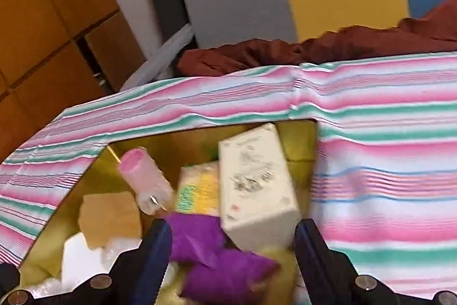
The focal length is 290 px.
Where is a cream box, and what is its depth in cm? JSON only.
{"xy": [255, 183], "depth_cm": 21.2}
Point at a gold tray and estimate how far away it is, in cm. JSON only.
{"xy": [66, 212], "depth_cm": 29.9}
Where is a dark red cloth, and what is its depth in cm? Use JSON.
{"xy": [382, 37], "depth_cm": 39.7}
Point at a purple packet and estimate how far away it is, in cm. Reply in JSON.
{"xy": [219, 266], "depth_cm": 18.9}
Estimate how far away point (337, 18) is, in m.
0.817
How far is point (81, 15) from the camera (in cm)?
110.3
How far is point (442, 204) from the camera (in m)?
0.189
